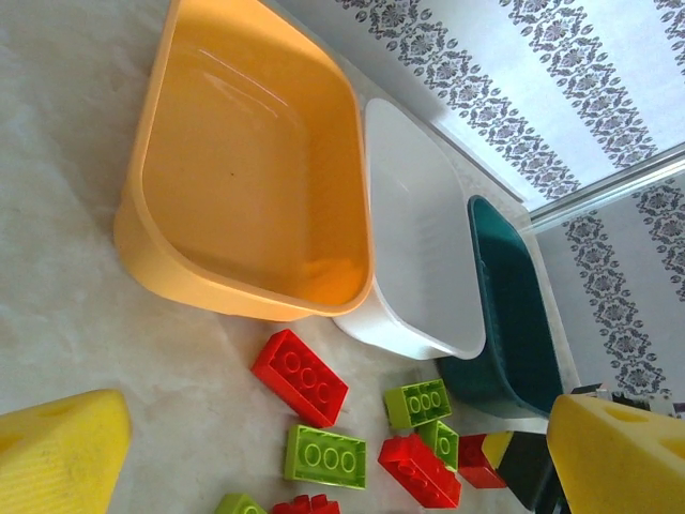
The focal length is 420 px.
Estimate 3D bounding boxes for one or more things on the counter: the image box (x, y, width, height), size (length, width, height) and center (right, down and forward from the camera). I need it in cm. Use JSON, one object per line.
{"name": "red toy brick", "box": [252, 330, 97, 98], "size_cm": [6.8, 3.4, 2.4], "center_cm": [-3.1, 8.2, 28.0]}

